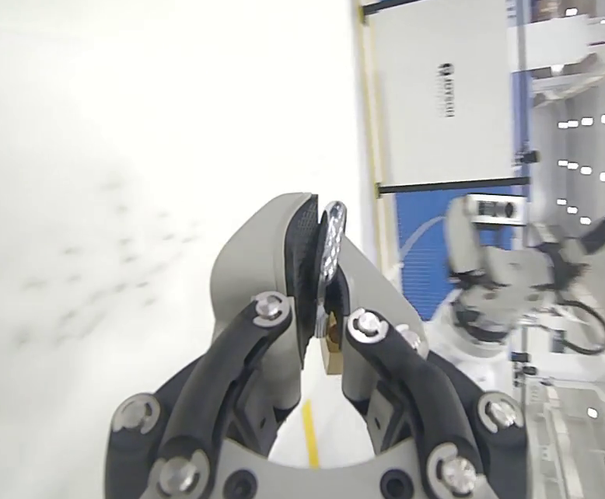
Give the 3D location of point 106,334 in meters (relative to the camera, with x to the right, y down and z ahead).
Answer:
(-0.102, 0.044, 0.200)

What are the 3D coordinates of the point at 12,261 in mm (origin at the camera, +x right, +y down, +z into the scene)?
(-120, 5, 157)

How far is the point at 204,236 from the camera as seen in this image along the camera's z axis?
10.46 inches

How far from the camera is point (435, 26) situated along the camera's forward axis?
249.5cm

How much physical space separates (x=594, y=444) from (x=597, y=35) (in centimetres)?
528.1

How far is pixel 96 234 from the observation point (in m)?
0.191

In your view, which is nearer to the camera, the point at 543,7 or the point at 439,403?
the point at 439,403

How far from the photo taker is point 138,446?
0.235 feet

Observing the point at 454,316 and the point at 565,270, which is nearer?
the point at 565,270

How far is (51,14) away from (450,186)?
9.940ft

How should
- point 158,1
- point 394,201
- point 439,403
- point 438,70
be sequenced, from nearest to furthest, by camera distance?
1. point 439,403
2. point 158,1
3. point 438,70
4. point 394,201

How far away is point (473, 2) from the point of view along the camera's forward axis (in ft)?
7.697

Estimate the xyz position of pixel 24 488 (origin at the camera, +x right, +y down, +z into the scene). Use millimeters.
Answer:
(-122, 105, 167)

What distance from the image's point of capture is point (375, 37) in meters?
2.713

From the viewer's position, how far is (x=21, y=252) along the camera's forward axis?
0.161m

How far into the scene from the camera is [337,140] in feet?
1.652

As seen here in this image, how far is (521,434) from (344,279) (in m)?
0.056

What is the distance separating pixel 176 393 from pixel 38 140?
14.2 centimetres

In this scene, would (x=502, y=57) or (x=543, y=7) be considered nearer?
(x=502, y=57)

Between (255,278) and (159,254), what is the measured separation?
0.477 ft

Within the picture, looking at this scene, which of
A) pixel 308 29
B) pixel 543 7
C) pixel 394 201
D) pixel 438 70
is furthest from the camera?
pixel 543 7

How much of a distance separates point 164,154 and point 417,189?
9.910 feet

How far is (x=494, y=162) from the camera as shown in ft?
8.646
